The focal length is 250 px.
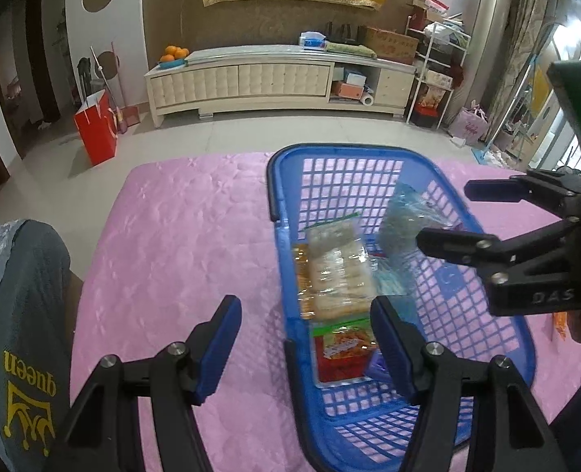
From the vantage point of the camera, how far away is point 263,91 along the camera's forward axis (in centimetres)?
132.3

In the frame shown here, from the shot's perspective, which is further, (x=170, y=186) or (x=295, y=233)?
(x=170, y=186)

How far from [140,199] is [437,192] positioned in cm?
42.0

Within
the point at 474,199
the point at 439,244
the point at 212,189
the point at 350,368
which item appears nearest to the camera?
the point at 439,244

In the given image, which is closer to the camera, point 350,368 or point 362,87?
point 350,368

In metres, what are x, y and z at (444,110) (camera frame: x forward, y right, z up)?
(1.418, 1.120, 0.933)

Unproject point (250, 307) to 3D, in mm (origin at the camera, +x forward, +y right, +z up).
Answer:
(264, -45, -78)

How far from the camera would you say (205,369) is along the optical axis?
0.070 meters

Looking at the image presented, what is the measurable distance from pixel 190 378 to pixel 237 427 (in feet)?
0.590

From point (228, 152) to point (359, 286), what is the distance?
1.119 meters

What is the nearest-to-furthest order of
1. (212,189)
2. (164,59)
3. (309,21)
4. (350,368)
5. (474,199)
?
(474,199) → (350,368) → (212,189) → (164,59) → (309,21)

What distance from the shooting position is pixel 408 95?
1408mm

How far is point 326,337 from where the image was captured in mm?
234

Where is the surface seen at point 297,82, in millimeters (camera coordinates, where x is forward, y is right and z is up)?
(1301, 30, 919)

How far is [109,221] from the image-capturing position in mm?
323

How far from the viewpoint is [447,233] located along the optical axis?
122mm

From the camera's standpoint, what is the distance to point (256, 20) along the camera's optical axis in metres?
1.178

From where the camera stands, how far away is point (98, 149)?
1065mm

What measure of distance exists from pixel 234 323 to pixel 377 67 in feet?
5.570

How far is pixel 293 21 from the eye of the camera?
1.213 meters

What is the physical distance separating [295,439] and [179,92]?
1618mm

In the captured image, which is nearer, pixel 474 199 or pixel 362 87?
pixel 474 199

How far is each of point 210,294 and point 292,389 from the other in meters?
0.186
